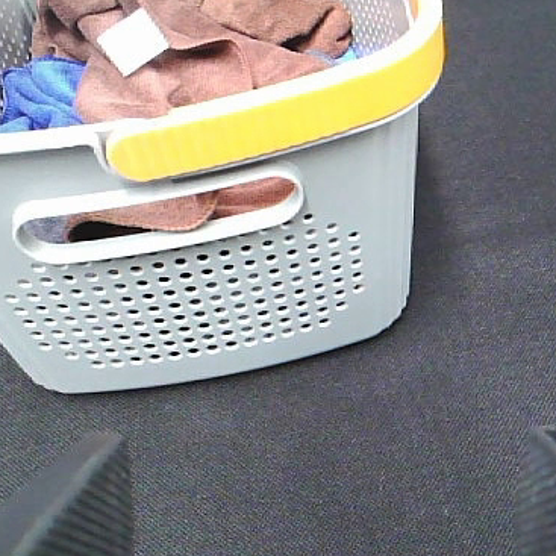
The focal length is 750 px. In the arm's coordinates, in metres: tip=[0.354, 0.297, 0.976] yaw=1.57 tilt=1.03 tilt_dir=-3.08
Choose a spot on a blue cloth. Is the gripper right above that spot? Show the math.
Blue cloth: at (28, 93)
Spot straight below the gripper: below the picture
Error right in the picture ≈ -0.203 m
Error up in the picture ≈ 0.353 m
Picture right, in the arm's axes = (cos(yaw), sin(yaw)) = (cos(1.57), sin(1.57)) = (0.001, 1.000)
Picture up, in the arm's axes = (-sin(yaw), cos(yaw)) = (-1.000, 0.001)
Move = error right × picture right + error up × picture up = -0.203 × (0.001, 1.000) + 0.353 × (-1.000, 0.001) = (-0.353, -0.203) m
New position = tip + move = (0.354, 0.297) + (-0.353, -0.203) = (0.001, 0.094) m
Length of the move = √((-0.353)² + (-0.203)²) = 0.407 m
Lined up (within 0.02 m)? 0.407 ≥ 0.02, so no
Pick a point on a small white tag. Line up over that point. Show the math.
Small white tag: at (137, 40)
Spot straight below the gripper: below the picture
Error right in the picture ≈ -0.118 m
Error up in the picture ≈ 0.343 m
Picture right, in the arm's axes = (cos(yaw), sin(yaw)) = (cos(1.57), sin(1.57)) = (0.001, 1.000)
Picture up, in the arm's axes = (-sin(yaw), cos(yaw)) = (-1.000, 0.001)
Move = error right × picture right + error up × picture up = -0.118 × (0.001, 1.000) + 0.343 × (-1.000, 0.001) = (-0.343, -0.118) m
New position = tip + move = (0.354, 0.297) + (-0.343, -0.118) = (0.011, 0.179) m
Length of the move = √((-0.343)² + (-0.118)²) = 0.363 m
Lined up before the move (within 0.02 m)? 0.363 ≥ 0.02, so no
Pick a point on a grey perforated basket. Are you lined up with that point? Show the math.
Grey perforated basket: at (202, 299)
Spot straight below the gripper: below the picture
Error right in the picture ≈ -0.072 m
Error up in the picture ≈ 0.176 m
Picture right, in the arm's axes = (cos(yaw), sin(yaw)) = (cos(1.57), sin(1.57)) = (0.001, 1.000)
Picture up, in the arm's axes = (-sin(yaw), cos(yaw)) = (-1.000, 0.001)
Move = error right × picture right + error up × picture up = -0.072 × (0.001, 1.000) + 0.176 × (-1.000, 0.001) = (-0.176, -0.072) m
New position = tip + move = (0.354, 0.297) + (-0.176, -0.072) = (0.178, 0.225) m
Length of the move = √((-0.176)² + (-0.072)²) = 0.190 m
Lined up (within 0.02 m)? 0.190 ≥ 0.02, so no
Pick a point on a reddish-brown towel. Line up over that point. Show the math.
Reddish-brown towel: at (237, 46)
Spot straight below the gripper: below the picture
Error right in the picture ≈ -0.060 m
Error up in the picture ≈ 0.344 m
Picture right, in the arm's axes = (cos(yaw), sin(yaw)) = (cos(1.57), sin(1.57)) = (0.001, 1.000)
Picture up, in the arm's axes = (-sin(yaw), cos(yaw)) = (-1.000, 0.001)
Move = error right × picture right + error up × picture up = -0.060 × (0.001, 1.000) + 0.344 × (-1.000, 0.001) = (-0.344, -0.060) m
New position = tip + move = (0.354, 0.297) + (-0.344, -0.060) = (0.010, 0.237) m
Length of the move = √((-0.344)² + (-0.060)²) = 0.349 m
Lined up before the move (within 0.02 m)? 0.349 ≥ 0.02, so no
